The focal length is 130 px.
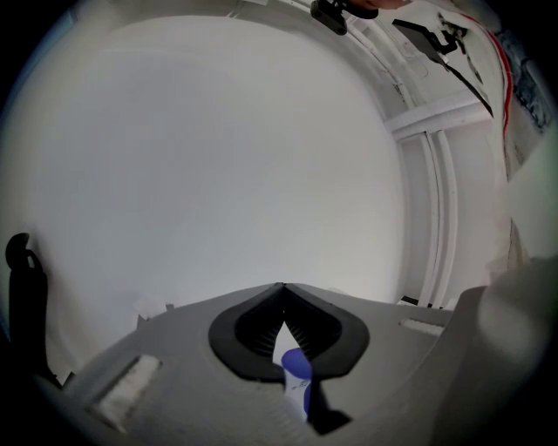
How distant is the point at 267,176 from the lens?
1.424ft

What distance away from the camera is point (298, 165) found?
485 mm

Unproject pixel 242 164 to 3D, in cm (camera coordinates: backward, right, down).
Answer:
(-39.9, -12.3, -18.5)

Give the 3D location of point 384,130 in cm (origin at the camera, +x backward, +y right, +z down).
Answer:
(-90.3, 99.0, -86.4)

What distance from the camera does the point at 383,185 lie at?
79.2 centimetres

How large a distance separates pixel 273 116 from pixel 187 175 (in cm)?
38.7

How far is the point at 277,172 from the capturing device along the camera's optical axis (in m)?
0.449

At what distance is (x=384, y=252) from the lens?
0.807 metres

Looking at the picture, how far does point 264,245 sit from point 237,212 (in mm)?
141

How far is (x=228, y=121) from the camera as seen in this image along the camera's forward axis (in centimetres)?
37.1

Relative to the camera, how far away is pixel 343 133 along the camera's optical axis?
0.611 meters

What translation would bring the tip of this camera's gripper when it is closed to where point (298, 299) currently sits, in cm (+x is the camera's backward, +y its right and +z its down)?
(3.0, 0.4, 0.0)

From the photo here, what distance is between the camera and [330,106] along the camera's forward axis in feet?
1.891

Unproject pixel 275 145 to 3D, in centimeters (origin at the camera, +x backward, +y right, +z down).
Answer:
(-44.5, -1.7, -27.6)

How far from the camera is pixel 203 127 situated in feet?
1.110

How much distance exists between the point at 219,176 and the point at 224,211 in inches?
4.30

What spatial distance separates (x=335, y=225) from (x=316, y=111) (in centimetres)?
56.7

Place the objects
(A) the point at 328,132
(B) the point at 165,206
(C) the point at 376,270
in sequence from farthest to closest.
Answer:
(C) the point at 376,270
(A) the point at 328,132
(B) the point at 165,206

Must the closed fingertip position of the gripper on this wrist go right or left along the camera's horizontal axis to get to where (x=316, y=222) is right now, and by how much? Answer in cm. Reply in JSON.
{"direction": "right", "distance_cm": 14.0}

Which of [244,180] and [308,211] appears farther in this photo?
[308,211]

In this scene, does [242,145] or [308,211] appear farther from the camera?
[308,211]

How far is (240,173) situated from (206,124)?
0.212m

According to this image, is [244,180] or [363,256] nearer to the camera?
[244,180]

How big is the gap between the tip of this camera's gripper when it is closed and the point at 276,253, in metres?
0.352

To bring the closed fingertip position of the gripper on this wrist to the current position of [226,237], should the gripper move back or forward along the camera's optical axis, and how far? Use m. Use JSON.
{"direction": "forward", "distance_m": 0.274}

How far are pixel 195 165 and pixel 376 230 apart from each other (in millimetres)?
984

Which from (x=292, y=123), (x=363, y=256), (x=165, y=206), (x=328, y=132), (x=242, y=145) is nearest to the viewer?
(x=165, y=206)
